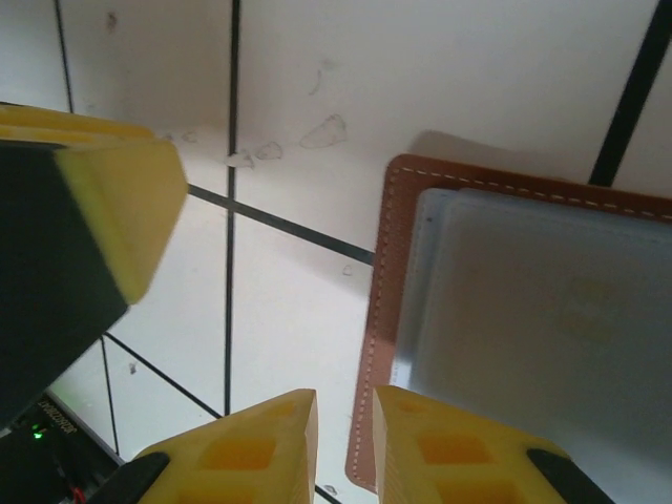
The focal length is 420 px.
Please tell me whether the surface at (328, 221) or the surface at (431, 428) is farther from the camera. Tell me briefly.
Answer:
Looks like the surface at (328, 221).
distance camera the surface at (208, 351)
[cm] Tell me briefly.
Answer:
17.3 centimeters.
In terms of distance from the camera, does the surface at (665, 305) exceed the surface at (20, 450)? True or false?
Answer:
false
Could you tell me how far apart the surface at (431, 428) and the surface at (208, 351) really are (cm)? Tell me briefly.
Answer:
About 12.4 centimeters.
